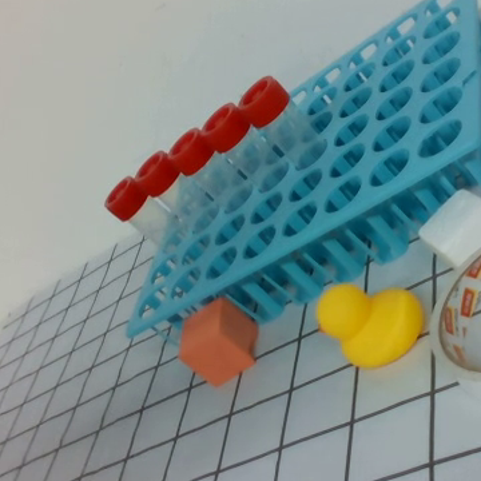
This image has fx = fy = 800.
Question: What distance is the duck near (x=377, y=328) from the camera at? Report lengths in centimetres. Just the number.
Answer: 36.7

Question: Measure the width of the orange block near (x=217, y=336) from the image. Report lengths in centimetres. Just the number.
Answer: 4.8

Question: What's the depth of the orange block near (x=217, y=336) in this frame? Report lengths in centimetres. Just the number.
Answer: 44.3

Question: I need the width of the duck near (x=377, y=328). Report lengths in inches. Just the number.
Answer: 1.3

